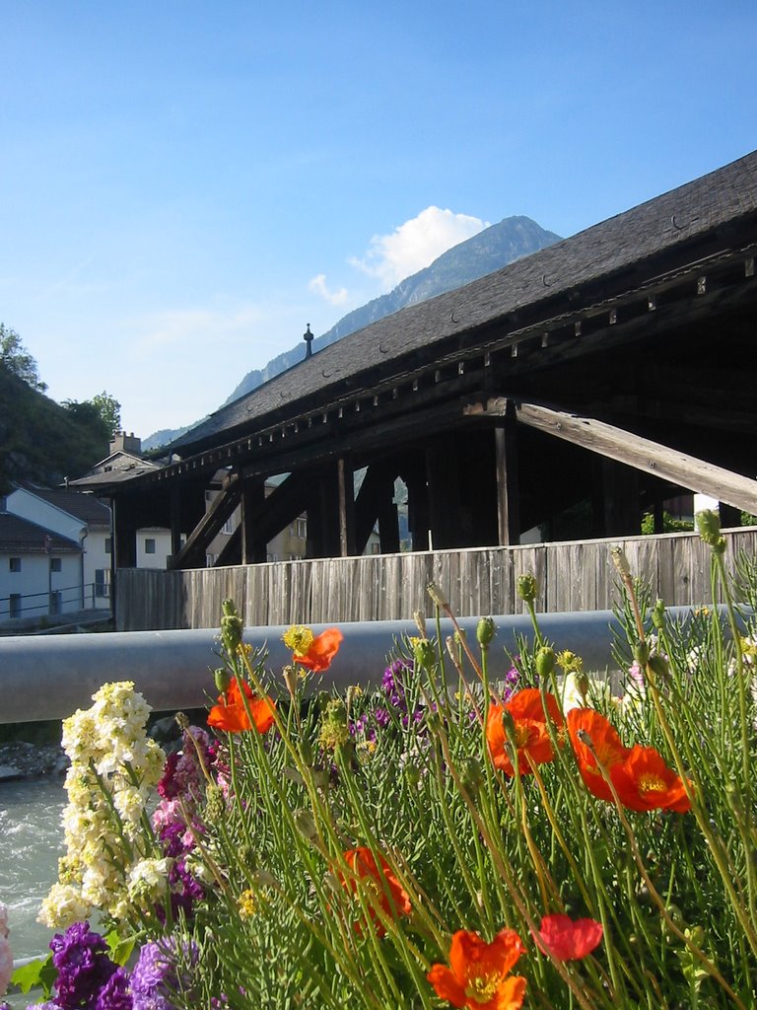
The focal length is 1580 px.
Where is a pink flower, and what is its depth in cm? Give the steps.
Location: (569, 936)
Edge pixels: (534, 936), (600, 937)
Apparent size = √((600 − 534)² + (937 − 936)²) = 66 px
Physical size ≈ 4.1 cm
Depth = focal length × physical size ÷ apparent size = 1580 × 4.1 ÷ 66 = 98.2 cm
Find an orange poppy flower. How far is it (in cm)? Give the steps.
Location: (600, 749)
Edge pixels: (584, 708), (608, 802)
Apparent size = √((608 − 584)² + (802 − 708)²) = 97 px
Physical size ≈ 6.2 cm
Depth = focal length × physical size ÷ apparent size = 1580 × 6.2 ÷ 97 = 101.0 cm
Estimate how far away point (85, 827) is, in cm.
105.6
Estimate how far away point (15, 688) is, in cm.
107.0
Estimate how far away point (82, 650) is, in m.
1.079
